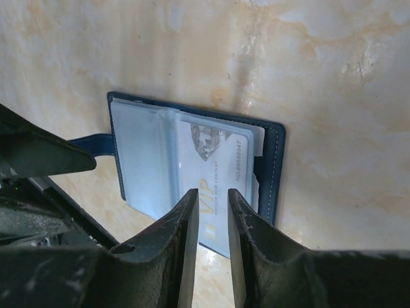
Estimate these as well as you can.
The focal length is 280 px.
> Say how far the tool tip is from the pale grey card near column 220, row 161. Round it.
about 1 inch
